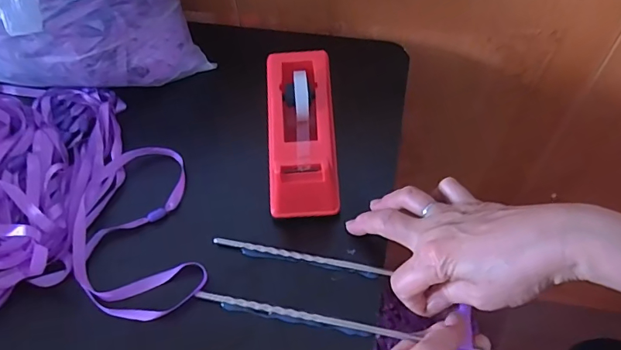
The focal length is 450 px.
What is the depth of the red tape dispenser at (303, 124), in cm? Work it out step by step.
Opposite edges: (295, 52), (305, 216)
Real span ≈ 15.0 cm
Apparent span = √((305 − 295)² + (216 − 52)²) = 164 px
Depth = focal length × real span / apparent span = 450 × 15.0 / 164 = 41.2 cm
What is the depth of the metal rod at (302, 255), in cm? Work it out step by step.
Opposite edges: (212, 239), (393, 272)
Real span ≈ 15.3 cm
Apparent span = √((393 − 212)² + (272 − 239)²) = 184 px
Depth = focal length × real span / apparent span = 450 × 15.3 / 184 = 37.4 cm
